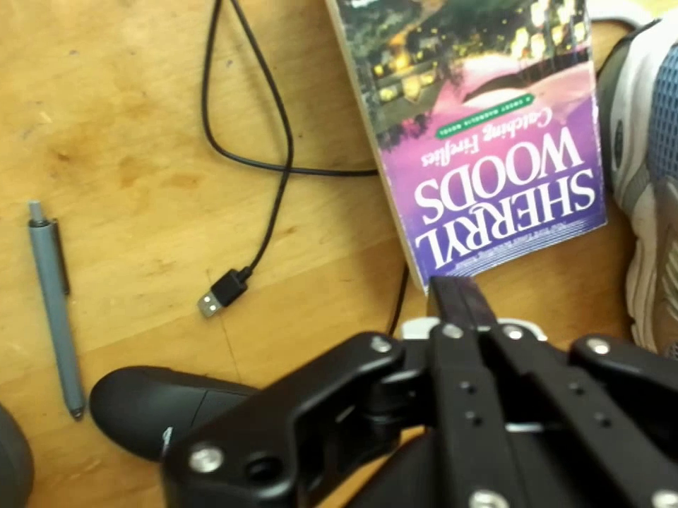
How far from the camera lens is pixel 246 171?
10.55 inches

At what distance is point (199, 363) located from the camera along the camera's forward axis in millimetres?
318

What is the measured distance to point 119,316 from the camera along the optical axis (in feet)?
0.98

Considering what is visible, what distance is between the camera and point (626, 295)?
11.94 inches

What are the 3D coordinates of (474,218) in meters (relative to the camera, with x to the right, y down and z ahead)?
(0.065, -0.017, 0.245)

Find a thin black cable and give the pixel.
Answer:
(287, 168)

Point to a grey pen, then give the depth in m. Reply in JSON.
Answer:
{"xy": [56, 311], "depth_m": 0.287}

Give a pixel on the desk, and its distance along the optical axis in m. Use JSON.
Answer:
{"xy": [119, 142], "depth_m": 0.257}

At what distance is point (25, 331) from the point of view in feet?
0.98

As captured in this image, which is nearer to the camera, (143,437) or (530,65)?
(530,65)

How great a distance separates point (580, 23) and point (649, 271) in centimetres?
13.9

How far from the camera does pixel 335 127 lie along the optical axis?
261mm

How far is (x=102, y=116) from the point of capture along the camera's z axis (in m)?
0.25

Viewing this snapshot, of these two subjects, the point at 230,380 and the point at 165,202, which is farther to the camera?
the point at 230,380

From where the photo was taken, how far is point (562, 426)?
0.09 m

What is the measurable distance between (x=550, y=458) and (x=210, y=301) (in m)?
0.23

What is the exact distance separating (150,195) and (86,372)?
123 mm

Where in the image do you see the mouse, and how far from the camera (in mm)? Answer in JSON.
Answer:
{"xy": [154, 409], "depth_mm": 299}

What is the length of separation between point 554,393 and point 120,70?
23.3 cm

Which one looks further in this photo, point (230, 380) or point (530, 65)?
point (230, 380)

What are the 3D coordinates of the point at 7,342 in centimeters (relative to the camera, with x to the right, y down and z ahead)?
(-18.9, 5.1, 30.2)
